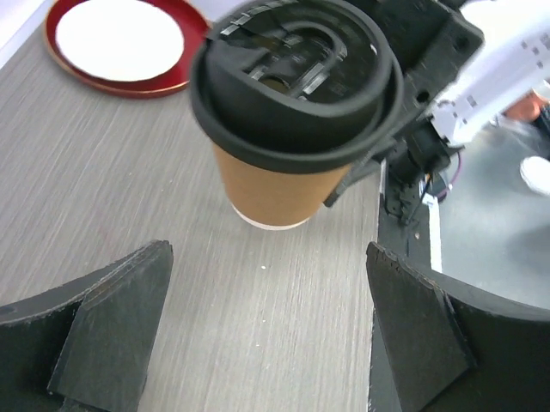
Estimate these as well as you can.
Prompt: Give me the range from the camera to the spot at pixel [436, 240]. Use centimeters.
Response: About 63.3 cm.

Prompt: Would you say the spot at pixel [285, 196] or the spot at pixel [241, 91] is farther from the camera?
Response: The spot at pixel [285, 196].

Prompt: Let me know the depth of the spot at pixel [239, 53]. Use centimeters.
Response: About 13.0 cm.

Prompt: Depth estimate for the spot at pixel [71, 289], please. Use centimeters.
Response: About 9.0 cm.

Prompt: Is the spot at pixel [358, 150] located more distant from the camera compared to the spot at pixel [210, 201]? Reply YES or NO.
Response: NO.

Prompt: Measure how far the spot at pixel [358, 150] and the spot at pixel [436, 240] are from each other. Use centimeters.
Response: About 57.7 cm.

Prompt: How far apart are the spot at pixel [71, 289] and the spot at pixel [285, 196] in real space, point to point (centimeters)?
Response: About 9.3 cm.

